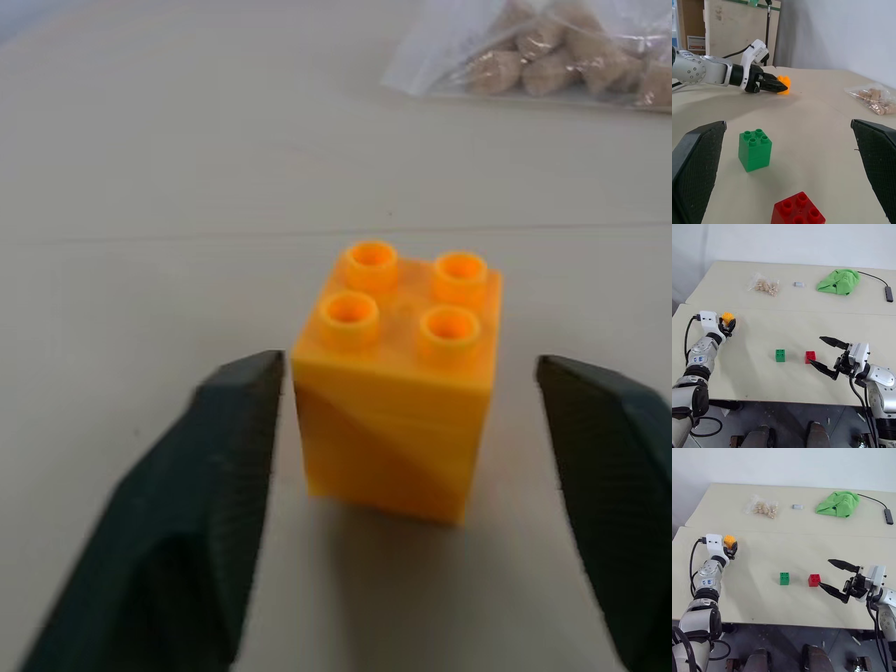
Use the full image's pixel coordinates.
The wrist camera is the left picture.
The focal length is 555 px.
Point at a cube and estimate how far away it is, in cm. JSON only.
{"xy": [398, 394], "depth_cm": 9.0}
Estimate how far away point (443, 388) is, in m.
0.09
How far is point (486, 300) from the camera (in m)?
0.10
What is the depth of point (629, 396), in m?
0.07
